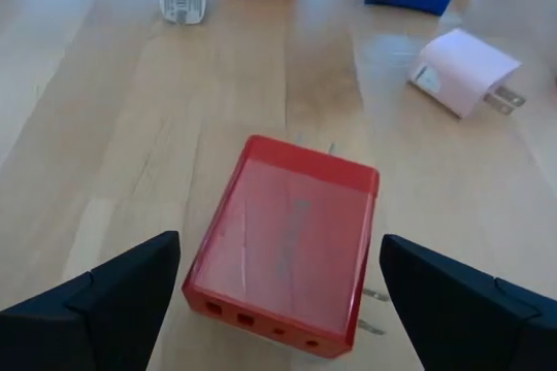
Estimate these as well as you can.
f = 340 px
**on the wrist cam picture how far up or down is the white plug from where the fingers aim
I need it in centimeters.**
In the wrist camera image, the vertical offset of the white plug from the gripper's pointing line is 5.4 cm up.

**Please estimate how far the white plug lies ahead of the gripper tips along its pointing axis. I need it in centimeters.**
Along the gripper's pointing direction, the white plug lies ahead of the fingertips by 10.3 cm.

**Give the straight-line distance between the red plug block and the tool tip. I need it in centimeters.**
The distance separating the red plug block from the fingertips is 1.9 cm.

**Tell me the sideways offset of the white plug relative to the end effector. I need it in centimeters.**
The TCP must translate sideways to align with the white plug, by 11.0 cm to the right.

